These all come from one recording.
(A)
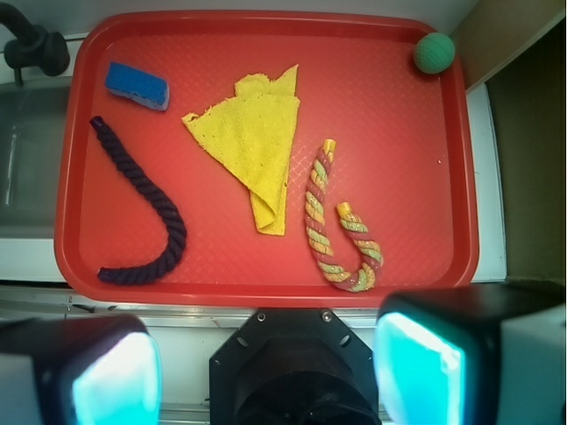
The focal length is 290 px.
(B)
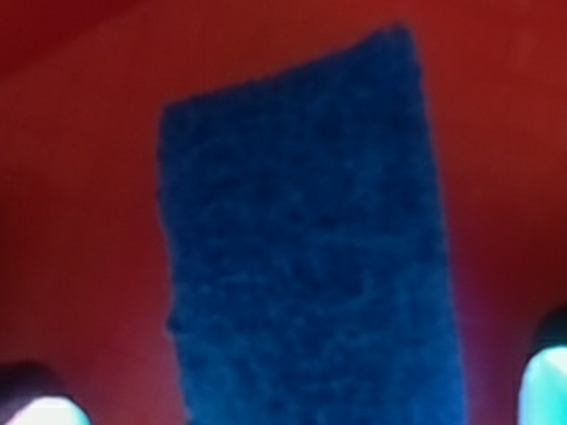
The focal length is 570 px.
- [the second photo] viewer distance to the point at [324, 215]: 61 millimeters
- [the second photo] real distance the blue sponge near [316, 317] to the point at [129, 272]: 30 millimeters
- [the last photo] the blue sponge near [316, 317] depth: 61 millimeters
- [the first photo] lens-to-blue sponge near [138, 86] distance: 281 millimeters
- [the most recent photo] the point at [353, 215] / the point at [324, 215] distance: 3 millimeters
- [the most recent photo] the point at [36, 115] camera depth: 80 millimeters
